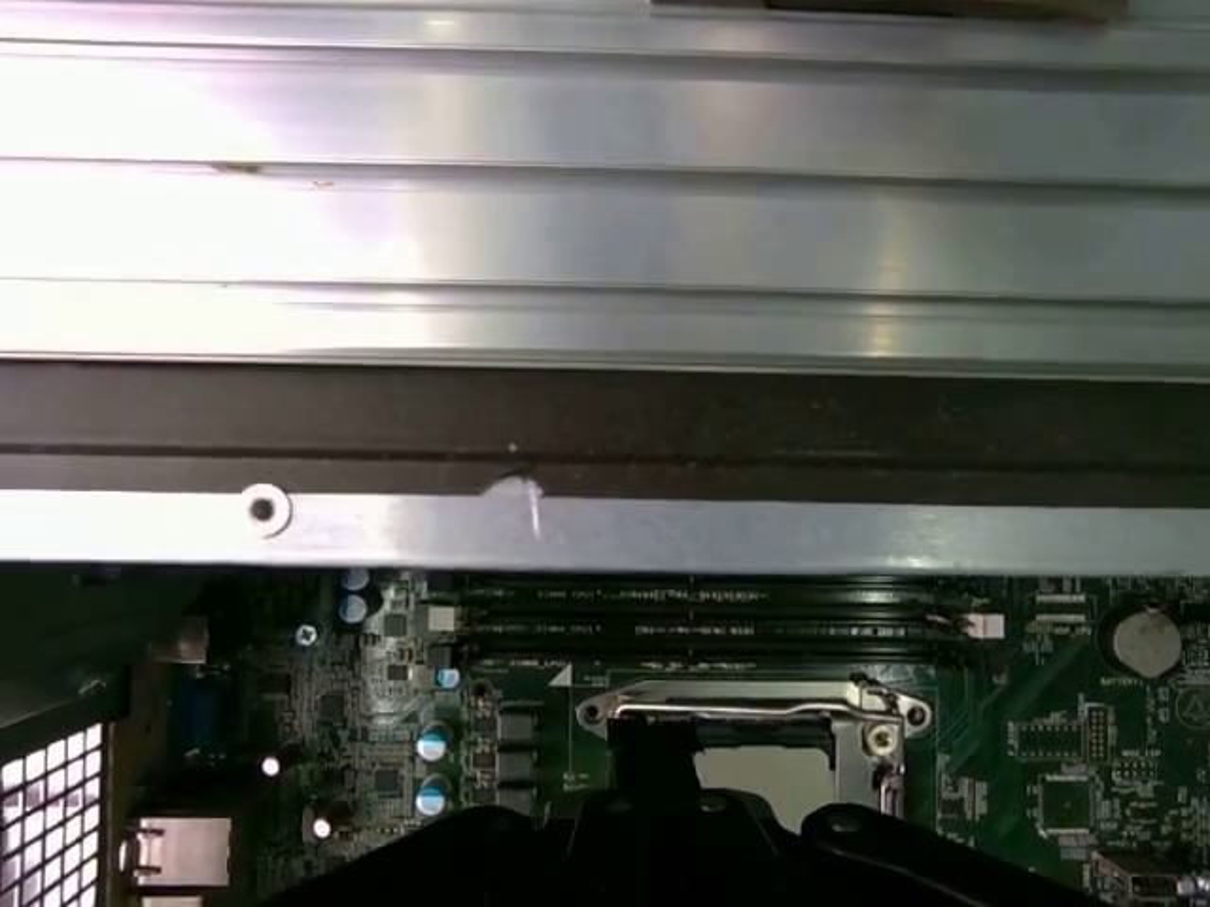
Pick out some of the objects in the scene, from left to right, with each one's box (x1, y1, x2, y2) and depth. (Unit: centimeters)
green computer motherboard: [182, 571, 1210, 903]; 21.8 cm
silver metal washer: [240, 484, 293, 539]; 6.8 cm
blue cylindrical capacitor: [337, 593, 371, 625]; 20.7 cm
blue cylindrical capacitor: [340, 569, 371, 591]; 20.9 cm
blue cylindrical capacitor: [416, 775, 450, 818]; 20.5 cm
blue cylindrical capacitor: [416, 722, 452, 763]; 20.5 cm
black RAM slot: [452, 576, 966, 614]; 21.3 cm
black RAM slot: [461, 605, 964, 633]; 21.4 cm
black RAM slot: [461, 610, 964, 641]; 21.5 cm
black RAM slot: [467, 635, 970, 663]; 21.5 cm

